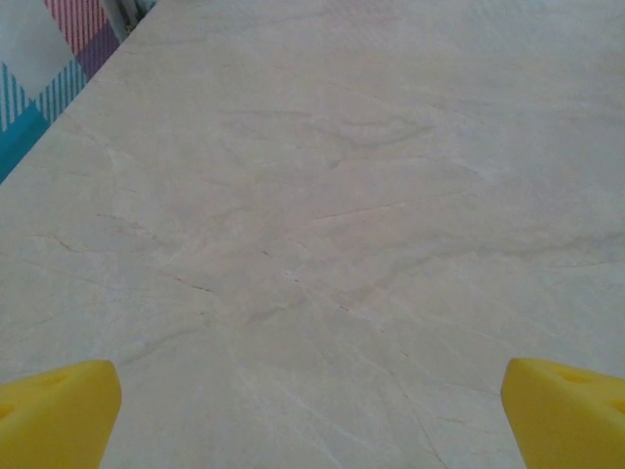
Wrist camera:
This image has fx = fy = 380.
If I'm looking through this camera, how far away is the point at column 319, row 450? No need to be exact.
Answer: It's 0.17 m away.
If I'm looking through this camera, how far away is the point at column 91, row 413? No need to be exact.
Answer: It's 0.08 m away.
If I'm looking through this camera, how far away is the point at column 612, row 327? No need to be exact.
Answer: It's 0.19 m away.
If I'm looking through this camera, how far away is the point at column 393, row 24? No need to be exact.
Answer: It's 0.40 m away.
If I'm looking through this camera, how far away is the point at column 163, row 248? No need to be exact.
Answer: It's 0.24 m away.
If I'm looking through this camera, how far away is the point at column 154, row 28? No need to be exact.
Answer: It's 0.44 m away.
